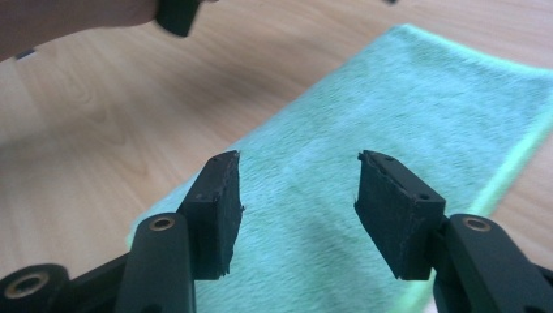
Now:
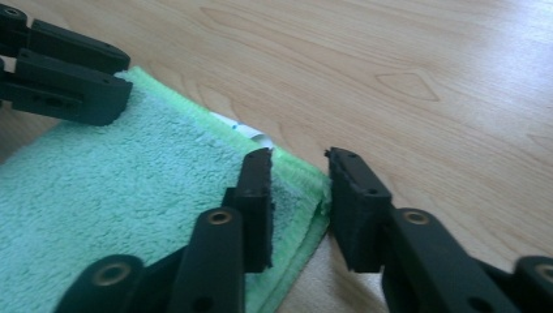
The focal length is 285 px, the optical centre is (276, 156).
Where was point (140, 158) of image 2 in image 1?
[424, 73]
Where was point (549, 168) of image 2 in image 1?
out of view
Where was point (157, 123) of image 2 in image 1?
[430, 57]
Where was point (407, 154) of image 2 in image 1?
out of view
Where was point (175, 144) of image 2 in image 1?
[446, 68]
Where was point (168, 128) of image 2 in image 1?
[439, 60]
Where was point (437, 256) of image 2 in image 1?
on the gripper
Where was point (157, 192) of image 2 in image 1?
[443, 89]
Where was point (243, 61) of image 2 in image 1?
[462, 36]
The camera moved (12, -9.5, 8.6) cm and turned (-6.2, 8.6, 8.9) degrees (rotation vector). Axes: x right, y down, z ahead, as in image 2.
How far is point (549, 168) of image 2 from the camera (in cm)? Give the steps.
In image 1: out of view, so can't triangulate
Estimated depth ≈ 11.0 cm
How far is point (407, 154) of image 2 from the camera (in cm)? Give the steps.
In image 1: out of view, so can't triangulate
Estimated depth ≈ 11.9 cm
